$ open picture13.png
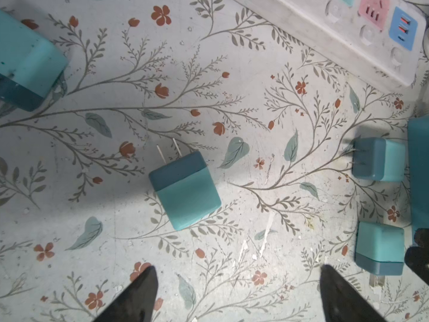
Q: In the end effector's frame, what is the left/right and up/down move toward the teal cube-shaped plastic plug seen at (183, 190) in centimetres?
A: 3.9 centimeters to the left, 0.5 centimeters up.
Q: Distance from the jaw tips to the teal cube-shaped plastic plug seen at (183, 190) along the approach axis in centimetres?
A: ~6.2 centimeters.
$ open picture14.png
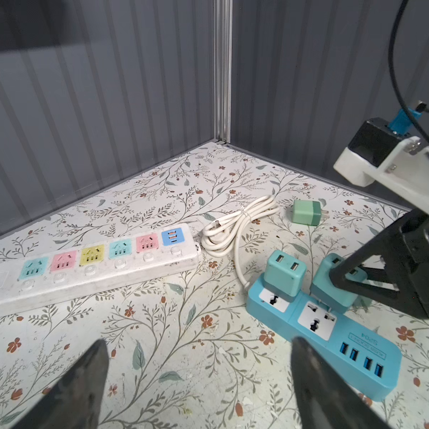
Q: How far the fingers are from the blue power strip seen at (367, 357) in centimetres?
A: ~24.3 centimeters.
